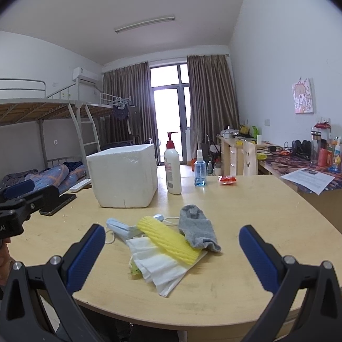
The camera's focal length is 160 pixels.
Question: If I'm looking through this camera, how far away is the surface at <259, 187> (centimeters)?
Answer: 50.3 centimeters

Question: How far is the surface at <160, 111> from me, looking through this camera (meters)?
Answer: 3.838 meters

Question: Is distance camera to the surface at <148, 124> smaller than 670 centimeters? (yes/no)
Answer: yes

